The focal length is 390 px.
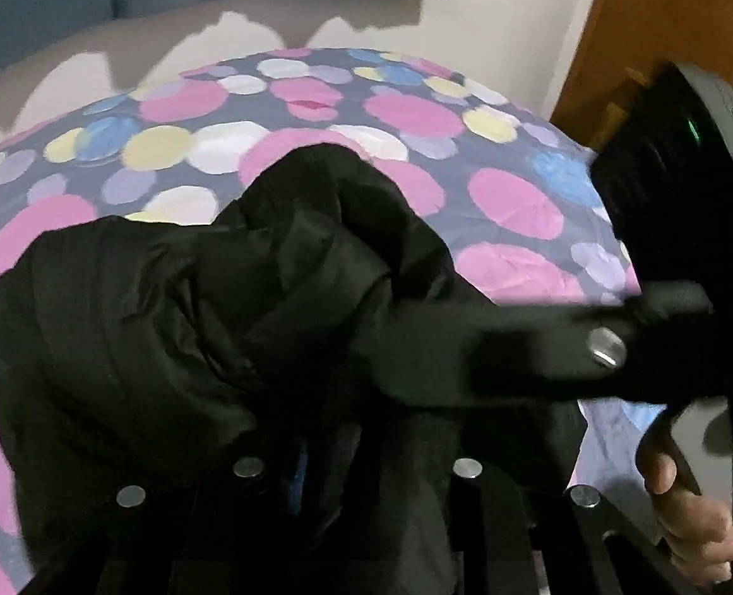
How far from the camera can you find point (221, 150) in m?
0.43

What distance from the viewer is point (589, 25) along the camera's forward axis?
1.45 m

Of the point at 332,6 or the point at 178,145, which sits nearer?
the point at 178,145

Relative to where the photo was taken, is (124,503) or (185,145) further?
(185,145)

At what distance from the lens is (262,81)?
564 millimetres

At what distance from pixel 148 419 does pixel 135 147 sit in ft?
1.38

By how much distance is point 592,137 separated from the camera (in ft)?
5.51

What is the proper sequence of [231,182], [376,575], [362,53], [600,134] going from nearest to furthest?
[376,575] → [231,182] → [362,53] → [600,134]

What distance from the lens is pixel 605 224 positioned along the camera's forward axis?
1.566ft

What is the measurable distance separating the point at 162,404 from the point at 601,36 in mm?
2317

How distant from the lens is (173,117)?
1.521 ft

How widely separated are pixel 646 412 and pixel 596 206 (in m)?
0.34

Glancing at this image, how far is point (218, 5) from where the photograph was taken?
603 millimetres

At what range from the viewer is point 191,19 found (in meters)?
0.58

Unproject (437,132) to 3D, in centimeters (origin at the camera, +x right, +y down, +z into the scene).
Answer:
(10.6, -24.4, 53.6)

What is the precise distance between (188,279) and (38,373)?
9.7 centimetres

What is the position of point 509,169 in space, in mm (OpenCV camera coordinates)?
(203, -181, 507)

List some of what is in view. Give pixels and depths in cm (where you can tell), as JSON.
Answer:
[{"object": "orange door", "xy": [676, 10]}, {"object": "large black puffer jacket", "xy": [184, 319], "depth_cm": 15.3}]
